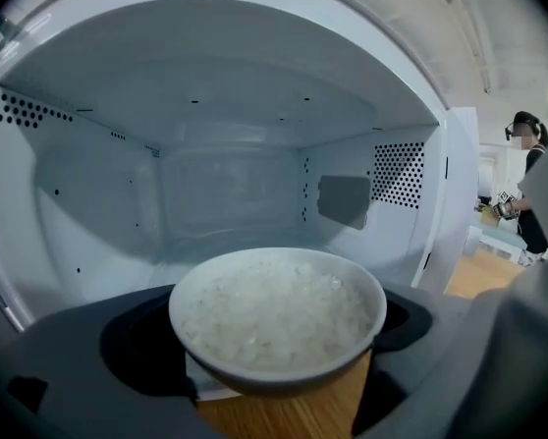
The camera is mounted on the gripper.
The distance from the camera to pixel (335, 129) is 15.7 cm.
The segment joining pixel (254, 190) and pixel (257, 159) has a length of 6.1 cm.
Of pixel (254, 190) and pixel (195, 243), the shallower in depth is pixel (195, 243).
